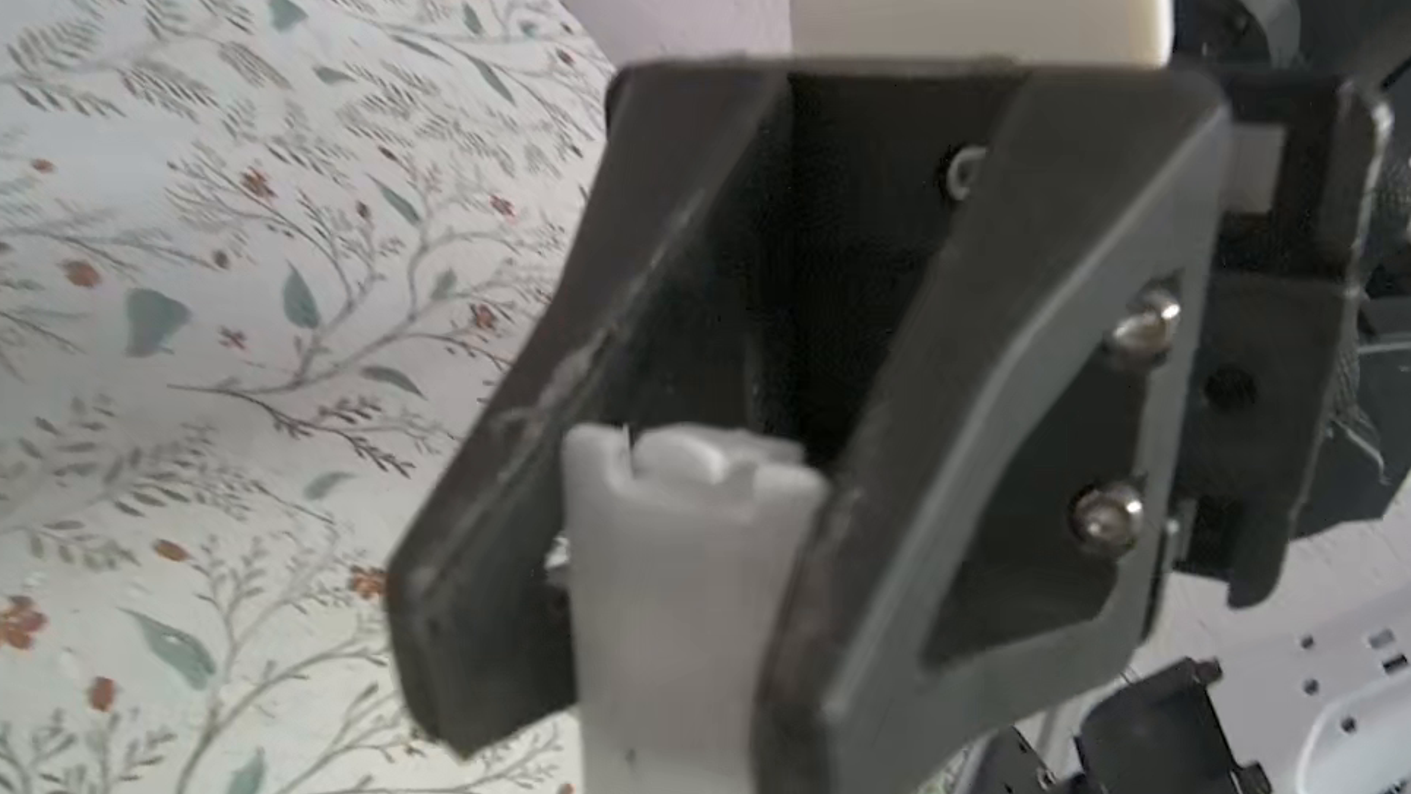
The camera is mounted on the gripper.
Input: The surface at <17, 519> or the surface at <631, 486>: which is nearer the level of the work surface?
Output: surface at <17, 519>
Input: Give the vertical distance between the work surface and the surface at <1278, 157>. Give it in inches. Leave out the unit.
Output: 11.4
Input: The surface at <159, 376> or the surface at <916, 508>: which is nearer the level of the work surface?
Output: surface at <159, 376>
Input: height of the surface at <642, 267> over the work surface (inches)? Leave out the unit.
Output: 9.7
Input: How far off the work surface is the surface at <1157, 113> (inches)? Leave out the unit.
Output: 11.2
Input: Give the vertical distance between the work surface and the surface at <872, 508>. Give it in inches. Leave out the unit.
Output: 10.2
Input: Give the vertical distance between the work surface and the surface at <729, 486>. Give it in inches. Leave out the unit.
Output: 9.8
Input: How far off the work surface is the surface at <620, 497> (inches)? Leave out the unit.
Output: 9.5
